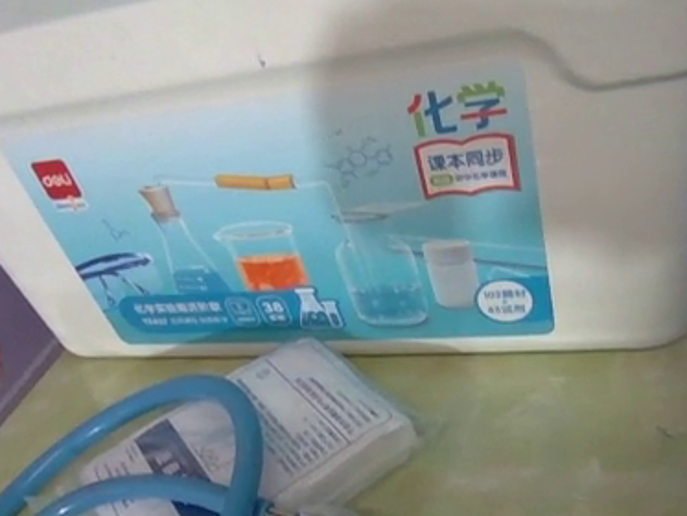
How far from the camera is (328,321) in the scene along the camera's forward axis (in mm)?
272

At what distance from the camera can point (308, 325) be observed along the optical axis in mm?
275

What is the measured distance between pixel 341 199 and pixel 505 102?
61 mm

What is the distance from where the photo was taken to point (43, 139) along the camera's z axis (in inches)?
9.91

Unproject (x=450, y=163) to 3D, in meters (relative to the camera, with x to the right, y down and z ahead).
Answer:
(0.032, -0.028, 0.216)

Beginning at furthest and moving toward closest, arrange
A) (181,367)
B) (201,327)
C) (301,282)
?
(181,367), (201,327), (301,282)

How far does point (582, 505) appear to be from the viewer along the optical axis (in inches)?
8.00

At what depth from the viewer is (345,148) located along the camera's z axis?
8.76 inches

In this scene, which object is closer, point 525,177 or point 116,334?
point 525,177

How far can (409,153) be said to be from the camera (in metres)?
0.22

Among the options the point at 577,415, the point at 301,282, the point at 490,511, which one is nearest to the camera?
the point at 490,511

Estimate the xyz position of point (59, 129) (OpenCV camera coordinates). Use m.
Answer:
(-0.094, -0.042, 0.247)

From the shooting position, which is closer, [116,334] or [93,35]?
[93,35]

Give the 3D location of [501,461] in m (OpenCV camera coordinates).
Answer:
(0.051, 0.065, 0.226)

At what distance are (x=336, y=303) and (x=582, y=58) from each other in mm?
120

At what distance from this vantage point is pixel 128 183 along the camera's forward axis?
9.99 inches

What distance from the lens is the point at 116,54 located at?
0.22 metres

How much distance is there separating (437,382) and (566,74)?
12.1cm

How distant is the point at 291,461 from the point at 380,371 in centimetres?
6.7

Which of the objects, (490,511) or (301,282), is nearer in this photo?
(490,511)

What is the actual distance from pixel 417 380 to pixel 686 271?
0.330 ft

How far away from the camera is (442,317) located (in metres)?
0.26

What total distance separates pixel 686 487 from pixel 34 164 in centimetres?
23.7
